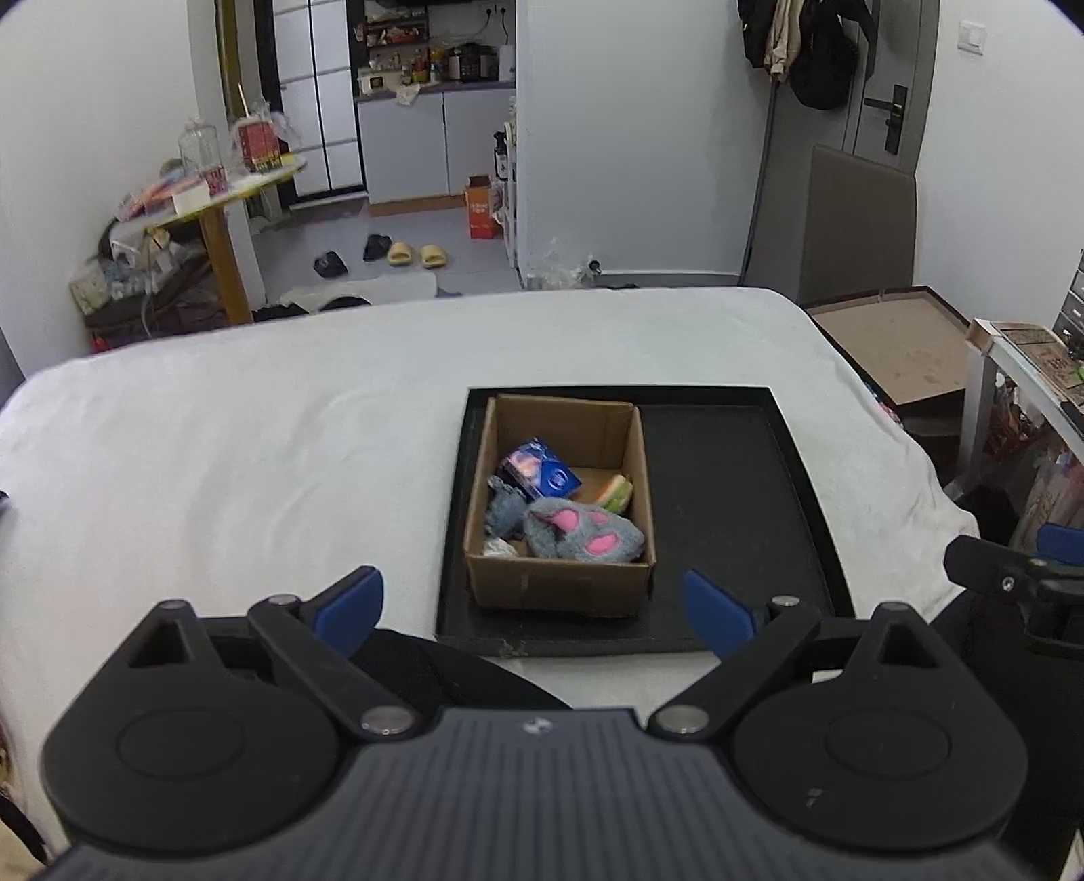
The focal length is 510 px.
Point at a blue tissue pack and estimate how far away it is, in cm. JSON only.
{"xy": [532, 466], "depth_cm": 52.3}
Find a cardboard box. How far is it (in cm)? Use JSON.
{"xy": [596, 436], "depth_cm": 54.4}
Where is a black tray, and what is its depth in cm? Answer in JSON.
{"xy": [736, 509], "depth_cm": 54.1}
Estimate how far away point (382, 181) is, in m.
2.555
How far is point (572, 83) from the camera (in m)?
1.396
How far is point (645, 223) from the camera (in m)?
1.769
